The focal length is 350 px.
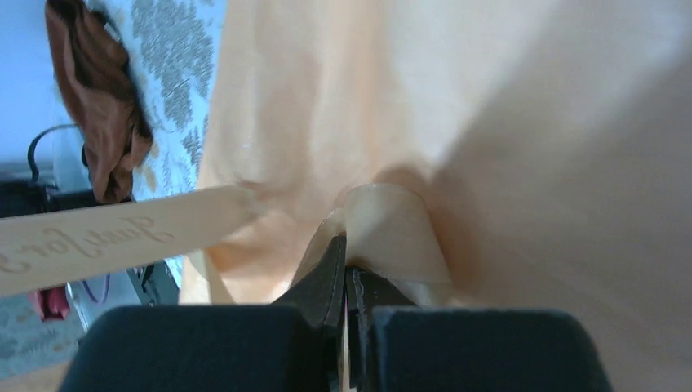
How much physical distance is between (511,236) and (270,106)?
12.7cm

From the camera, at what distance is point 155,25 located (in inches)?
12.12

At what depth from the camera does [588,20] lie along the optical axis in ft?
0.36

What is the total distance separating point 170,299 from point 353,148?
0.33m

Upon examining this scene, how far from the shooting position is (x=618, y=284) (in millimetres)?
119

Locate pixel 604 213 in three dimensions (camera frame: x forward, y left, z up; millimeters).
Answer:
(118, -86, -5)

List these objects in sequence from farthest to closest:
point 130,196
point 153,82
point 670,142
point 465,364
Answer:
1. point 130,196
2. point 153,82
3. point 670,142
4. point 465,364

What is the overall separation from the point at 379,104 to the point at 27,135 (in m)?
0.75

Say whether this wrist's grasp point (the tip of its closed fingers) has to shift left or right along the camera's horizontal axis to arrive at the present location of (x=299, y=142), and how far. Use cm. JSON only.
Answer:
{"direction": "left", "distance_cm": 2.5}

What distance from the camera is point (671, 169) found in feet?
0.34

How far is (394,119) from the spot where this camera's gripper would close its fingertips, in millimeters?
57

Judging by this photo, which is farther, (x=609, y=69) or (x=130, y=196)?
(x=130, y=196)

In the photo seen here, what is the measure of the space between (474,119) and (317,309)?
0.10 metres

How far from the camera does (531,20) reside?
118 millimetres

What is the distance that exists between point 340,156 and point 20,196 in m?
0.39

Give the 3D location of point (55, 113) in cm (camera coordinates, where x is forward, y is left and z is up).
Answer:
(58.4, 49.1, 14.6)

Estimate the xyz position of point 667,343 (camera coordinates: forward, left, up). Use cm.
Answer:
(11.3, -10.3, -4.6)

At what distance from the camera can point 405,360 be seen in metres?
0.03

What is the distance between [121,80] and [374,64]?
1.029 ft

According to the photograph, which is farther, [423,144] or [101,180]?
[101,180]

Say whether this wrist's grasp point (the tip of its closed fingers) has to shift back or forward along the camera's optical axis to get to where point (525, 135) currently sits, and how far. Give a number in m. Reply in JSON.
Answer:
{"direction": "back", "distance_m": 0.023}

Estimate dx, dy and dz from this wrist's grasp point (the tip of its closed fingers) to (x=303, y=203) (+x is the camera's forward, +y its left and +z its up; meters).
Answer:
(0.031, 0.023, 0.016)

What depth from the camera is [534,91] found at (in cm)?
12.2

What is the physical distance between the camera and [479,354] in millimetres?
31

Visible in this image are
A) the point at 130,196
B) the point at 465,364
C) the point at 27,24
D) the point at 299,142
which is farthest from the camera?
the point at 27,24

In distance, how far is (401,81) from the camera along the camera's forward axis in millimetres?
148
